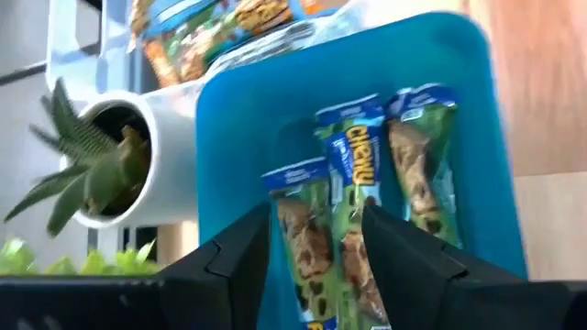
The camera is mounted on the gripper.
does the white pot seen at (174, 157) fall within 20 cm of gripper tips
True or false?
True
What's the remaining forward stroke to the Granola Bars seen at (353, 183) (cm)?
5.1 cm
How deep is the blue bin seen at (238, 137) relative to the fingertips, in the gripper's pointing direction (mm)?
78 mm
